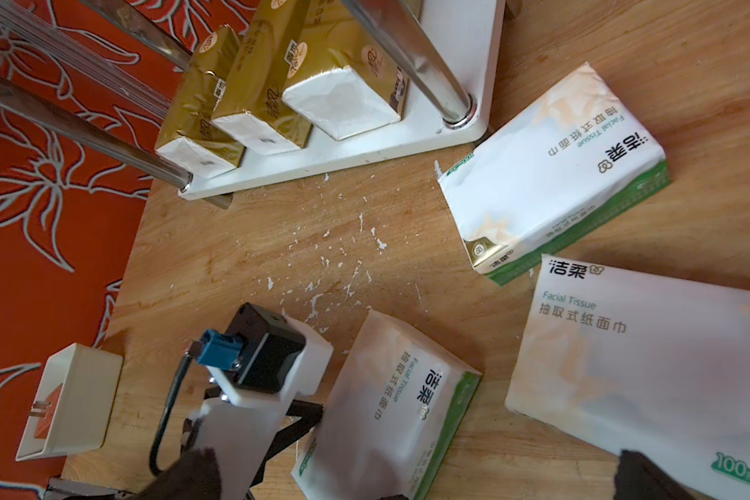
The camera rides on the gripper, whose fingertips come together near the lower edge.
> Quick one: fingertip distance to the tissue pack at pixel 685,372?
~0.157 m
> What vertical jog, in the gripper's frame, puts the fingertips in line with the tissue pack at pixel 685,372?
down: 0.046 m
